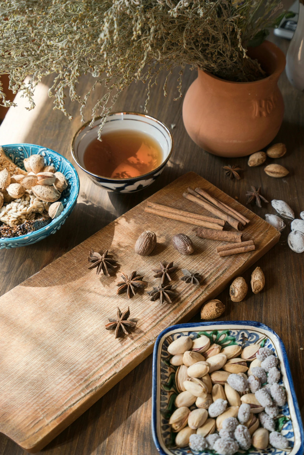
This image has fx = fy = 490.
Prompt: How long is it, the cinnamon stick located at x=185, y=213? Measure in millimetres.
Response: around 83mm

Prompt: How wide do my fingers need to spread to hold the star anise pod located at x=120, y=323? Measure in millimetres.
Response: around 27mm

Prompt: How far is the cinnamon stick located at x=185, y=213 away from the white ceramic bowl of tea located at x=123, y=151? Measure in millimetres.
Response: around 102mm

